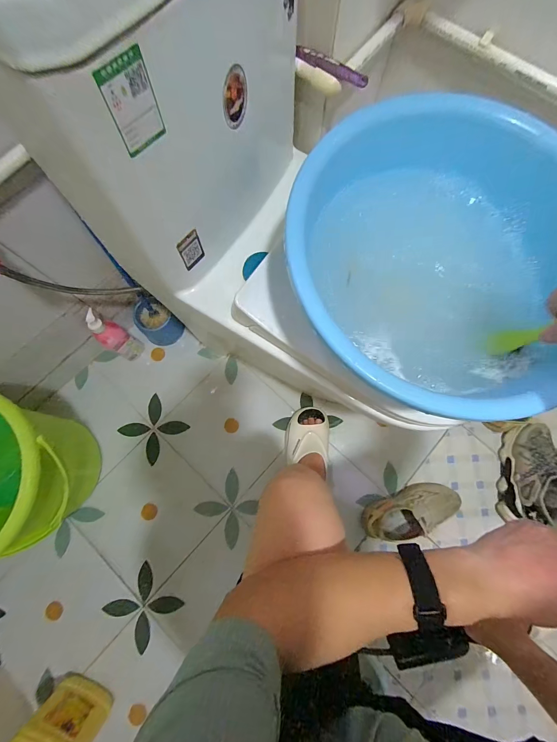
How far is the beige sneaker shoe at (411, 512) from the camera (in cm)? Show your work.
Edges: (365, 533), (456, 492)
Physical span across the view ≈ 24.9 cm
Span in pixels = sqrt((456 - 365)^2 + (533 - 492)^2) = 100 px
Focal length ≈ 300 px
Depth = focal length * physical span / span in pixels = 300 * 24.9 / 100 = 74.7 cm
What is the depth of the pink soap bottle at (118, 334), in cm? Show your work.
Edges: (85, 320), (141, 354)
Physical span across the view ≈ 16.7 cm
Span in pixels = sqrt((141 - 85)^2 + (354 - 320)^2) = 66 px
Depth = focal length * physical span / span in pixels = 300 * 16.7 / 66 = 75.9 cm
